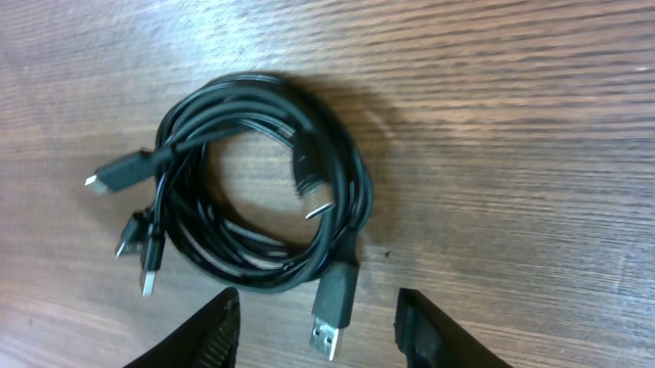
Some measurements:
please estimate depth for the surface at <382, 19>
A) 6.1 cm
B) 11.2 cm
B) 11.2 cm
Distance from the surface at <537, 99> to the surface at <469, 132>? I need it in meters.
0.022 m
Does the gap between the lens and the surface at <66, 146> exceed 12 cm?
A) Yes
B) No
A) Yes
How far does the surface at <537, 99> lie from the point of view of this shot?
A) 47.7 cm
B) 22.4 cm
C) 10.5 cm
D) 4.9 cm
C) 10.5 cm
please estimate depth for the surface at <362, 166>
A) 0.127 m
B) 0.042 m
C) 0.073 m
A) 0.127 m
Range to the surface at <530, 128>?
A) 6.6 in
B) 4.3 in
B) 4.3 in
